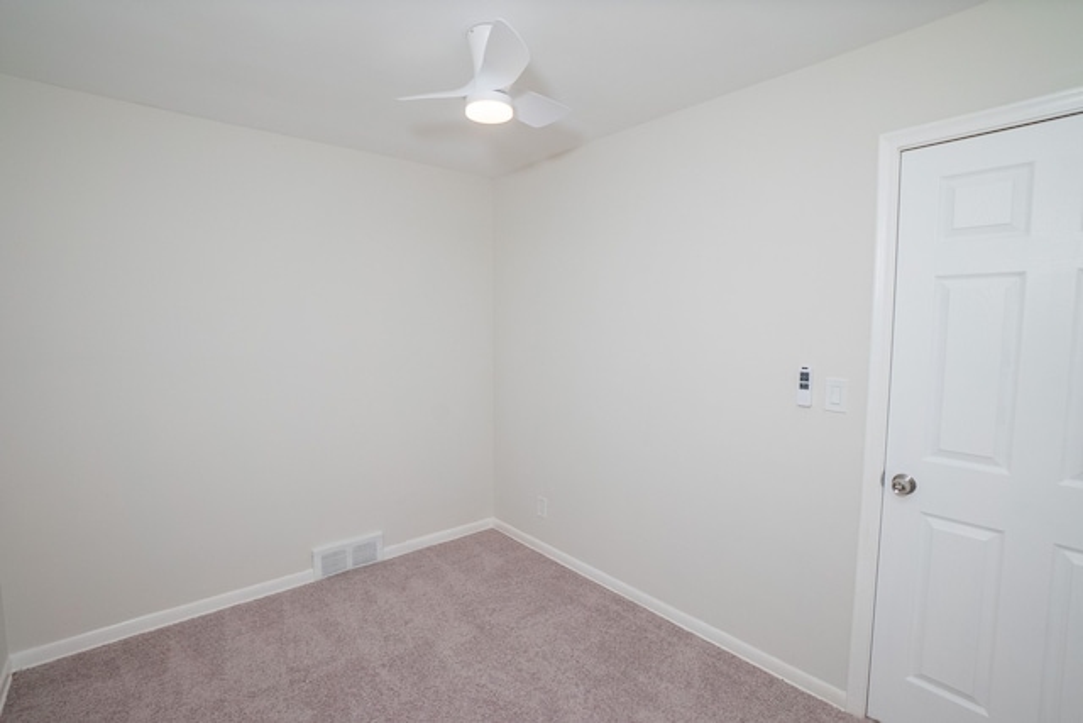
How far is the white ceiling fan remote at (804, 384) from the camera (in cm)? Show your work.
Edges: (804, 366), (804, 407)
Real size ≈ 16.7 cm
Size in pixels = 407 - 366 = 41 px
Focal length ≈ 500 px
Depth = focal length × real size / size in pixels = 500 × 16.7 / 41 = 203.7 cm
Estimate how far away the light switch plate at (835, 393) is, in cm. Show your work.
Edges: (836, 378), (835, 411)
Real size ≈ 13.1 cm
Size in pixels = √((836 - 835)² + (411 - 378)²) = 33 px
Depth = focal length × real size / size in pixels = 500 × 13.1 / 33 = 198.5 cm
